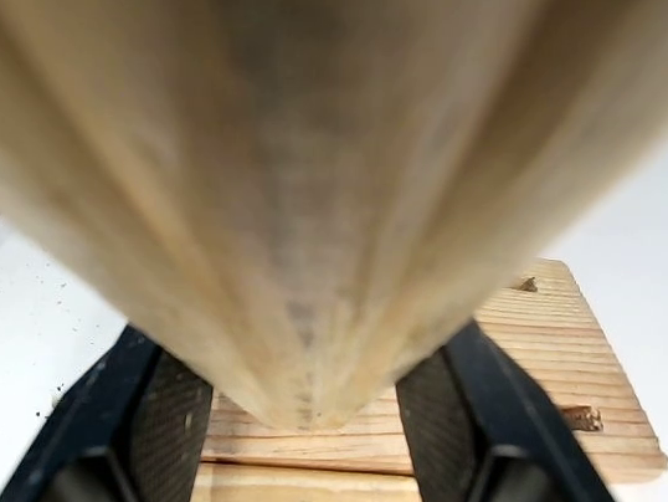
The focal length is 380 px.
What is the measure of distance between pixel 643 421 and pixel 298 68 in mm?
197

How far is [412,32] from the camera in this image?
37 millimetres

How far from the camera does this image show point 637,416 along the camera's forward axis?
6.20 inches

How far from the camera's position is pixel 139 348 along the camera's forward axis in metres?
0.065

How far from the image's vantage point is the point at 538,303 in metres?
0.181

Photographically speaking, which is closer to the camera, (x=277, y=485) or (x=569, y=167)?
(x=569, y=167)

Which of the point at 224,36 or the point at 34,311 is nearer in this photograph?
the point at 224,36

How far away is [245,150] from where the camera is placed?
0.042 m

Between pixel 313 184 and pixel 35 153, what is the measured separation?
3.2 cm

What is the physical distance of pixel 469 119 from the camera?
43 mm

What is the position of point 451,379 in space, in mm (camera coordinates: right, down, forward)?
(19, 21, 63)

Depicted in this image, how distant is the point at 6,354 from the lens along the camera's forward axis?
17.9cm

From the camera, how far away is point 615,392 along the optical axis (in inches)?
6.32

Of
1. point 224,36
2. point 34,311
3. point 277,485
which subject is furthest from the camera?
point 34,311

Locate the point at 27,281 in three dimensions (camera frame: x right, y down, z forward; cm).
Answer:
(-17.4, 1.7, 20.7)

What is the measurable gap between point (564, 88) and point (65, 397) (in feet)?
0.271

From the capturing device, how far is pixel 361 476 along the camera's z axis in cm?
11.9

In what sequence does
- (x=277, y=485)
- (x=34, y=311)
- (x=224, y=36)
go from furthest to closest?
(x=34, y=311), (x=277, y=485), (x=224, y=36)

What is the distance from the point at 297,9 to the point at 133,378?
0.192 ft

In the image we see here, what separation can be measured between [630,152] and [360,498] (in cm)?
11.5

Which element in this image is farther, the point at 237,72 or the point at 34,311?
the point at 34,311

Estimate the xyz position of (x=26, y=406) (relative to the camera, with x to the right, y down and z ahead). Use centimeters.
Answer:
(-14.0, 7.1, 16.4)
